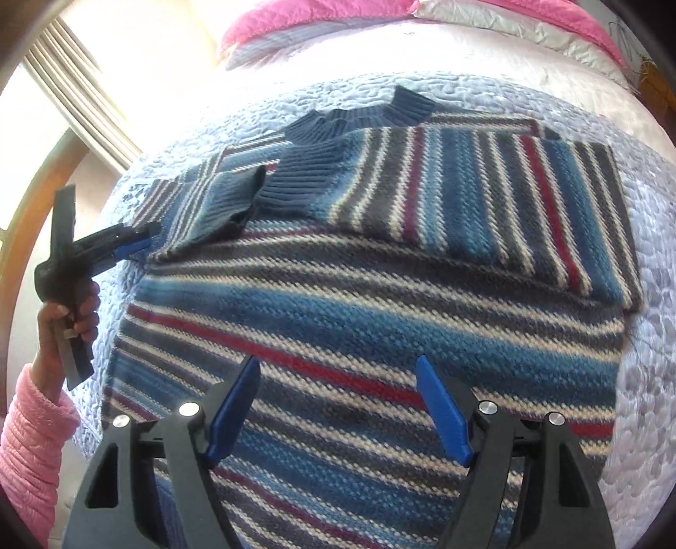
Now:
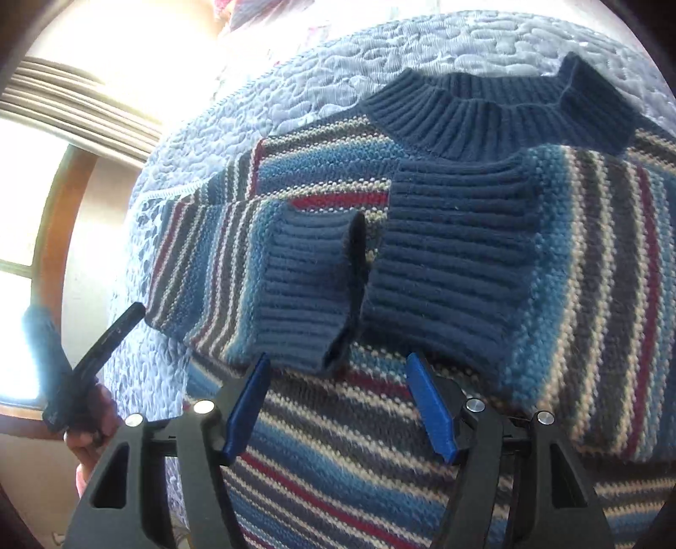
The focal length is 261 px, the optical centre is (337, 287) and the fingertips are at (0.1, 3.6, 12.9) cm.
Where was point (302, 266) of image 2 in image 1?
[232, 192]
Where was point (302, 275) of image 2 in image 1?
[231, 195]
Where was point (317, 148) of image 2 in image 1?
[256, 149]
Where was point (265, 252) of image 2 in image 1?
[215, 192]
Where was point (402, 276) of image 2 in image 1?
[275, 186]
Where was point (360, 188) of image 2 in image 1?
[270, 163]
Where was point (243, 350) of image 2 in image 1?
[188, 240]
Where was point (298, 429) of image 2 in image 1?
[207, 276]
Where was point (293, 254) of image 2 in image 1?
[229, 189]
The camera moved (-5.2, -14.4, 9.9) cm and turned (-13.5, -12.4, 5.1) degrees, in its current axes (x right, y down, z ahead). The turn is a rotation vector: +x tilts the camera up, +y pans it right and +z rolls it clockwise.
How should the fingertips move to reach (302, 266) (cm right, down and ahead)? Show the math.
Same point in image 1: (232, 192)
Lens distortion: too large to triangulate
Estimated depth ≈ 14.7 cm
Right of the camera = (x − centre x) × depth / focal length = (302 − 337) × 14.7 / 261 = -2.0 cm
Down from the camera = (y − centre y) × depth / focal length = (266 − 287) × 14.7 / 261 = -1.2 cm
Offset = (right, down, depth) − fingertips = (-2.0, -1.2, 14.7) − (0.1, 3.6, 12.9) = (-2.1, -4.8, 1.8) cm
If I closed now, would that point be between the fingertips? no
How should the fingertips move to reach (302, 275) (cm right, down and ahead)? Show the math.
Same point in image 1: (231, 195)
Lens distortion: too large to triangulate
Estimated depth ≈ 14.8 cm
Right of the camera = (x − centre x) × depth / focal length = (302 − 337) × 14.8 / 261 = -2.0 cm
Down from the camera = (y − centre y) × depth / focal length = (275 − 287) × 14.8 / 261 = -0.7 cm
Offset = (right, down, depth) − fingertips = (-2.0, -0.7, 14.8) − (0.1, 3.6, 12.9) = (-2.1, -4.3, 1.9) cm
If I closed now, would that point be between the fingertips? no
